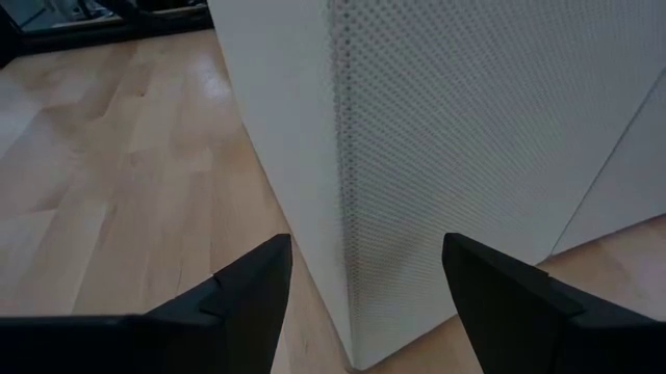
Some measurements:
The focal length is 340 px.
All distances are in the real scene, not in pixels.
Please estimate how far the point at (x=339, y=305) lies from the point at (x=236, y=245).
Approx. 117 mm.

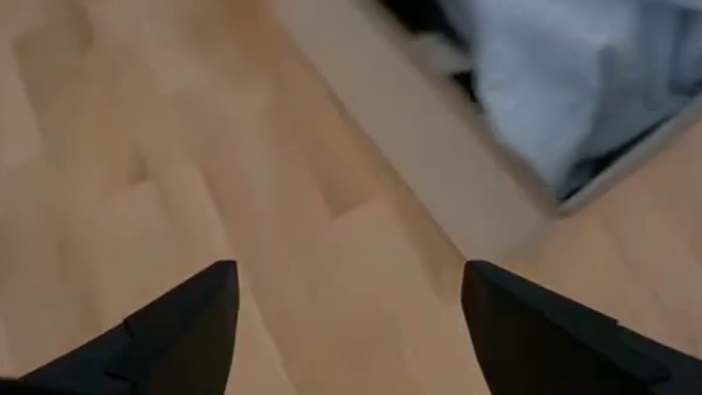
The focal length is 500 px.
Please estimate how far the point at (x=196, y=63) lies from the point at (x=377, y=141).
Approx. 187 mm.

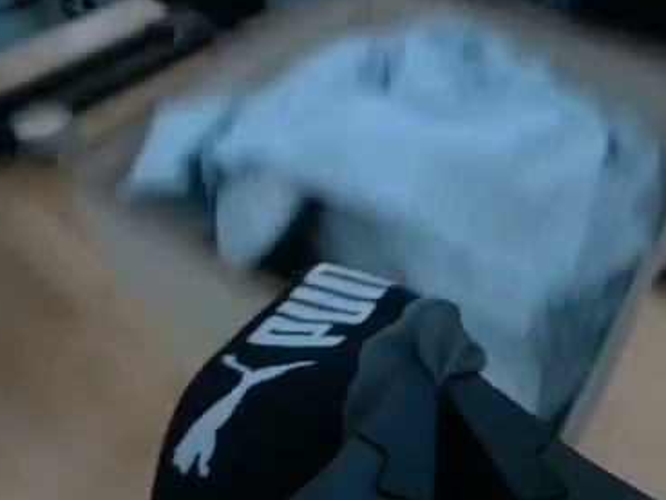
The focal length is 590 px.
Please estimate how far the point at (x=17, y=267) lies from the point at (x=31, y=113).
Approx. 205 mm.

